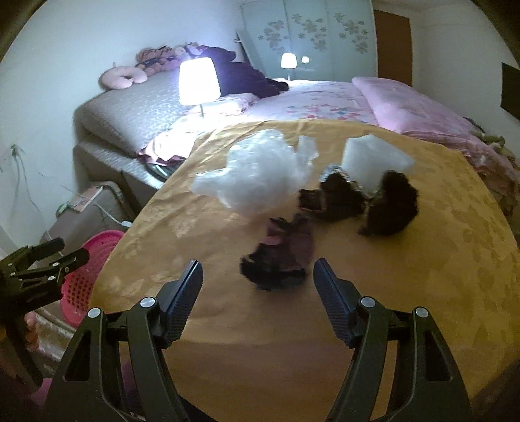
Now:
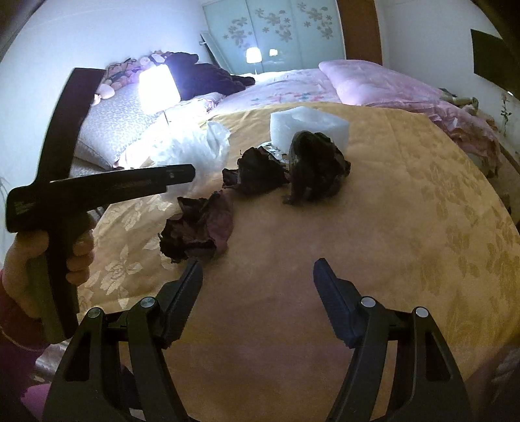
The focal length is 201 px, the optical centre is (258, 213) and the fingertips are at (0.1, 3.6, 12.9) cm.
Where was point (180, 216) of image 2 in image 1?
[276, 241]
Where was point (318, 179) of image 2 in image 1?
[394, 216]
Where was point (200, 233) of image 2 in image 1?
[292, 259]
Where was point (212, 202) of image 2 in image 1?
[297, 226]
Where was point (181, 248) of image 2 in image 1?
[276, 276]
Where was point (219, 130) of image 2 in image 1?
[309, 149]
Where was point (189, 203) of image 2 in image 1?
[284, 227]
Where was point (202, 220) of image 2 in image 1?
[285, 243]
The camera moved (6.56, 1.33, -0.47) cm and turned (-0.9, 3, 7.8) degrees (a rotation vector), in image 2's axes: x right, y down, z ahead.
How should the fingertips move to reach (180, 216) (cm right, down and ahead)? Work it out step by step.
In image 1: (276, 241)
Lens distortion: small
Corrected for the turn = (276, 241) rotated by (0.9, -3, -7.8) degrees = (269, 236)
Disparity in x = 269 - 180 = 89 px
Pixels from centre = 269 - 258 = 11 px
Depth = (focal length · move right - pixels from centre · move ahead) / disparity = (201 · 6.56 - 11 · (-0.47)) / 89 = (1318.56 - (-5.17)) / 89 = 1323.73 / 89 = 14.9 cm
Right of the camera ≈ -6.1 cm
Down from the camera ≈ 0.2 cm
Offset = (right, down, depth) - fingertips = (-6.1, 0.2, 14.9) - (0.1, 3.6, 12.9) = (-6.2, -3.4, 2.0) cm
Between the fingers? no
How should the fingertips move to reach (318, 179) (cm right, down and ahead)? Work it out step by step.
In image 1: (394, 216)
Lens distortion: too large to triangulate
Depth by eye ≈ 15.8 cm
Right of the camera ≈ 4.9 cm
Down from the camera ≈ -2.8 cm
Offset = (right, down, depth) - fingertips = (4.9, -2.8, 15.8) - (0.1, 3.6, 12.9) = (4.8, -6.4, 2.9) cm
Between the fingers? no
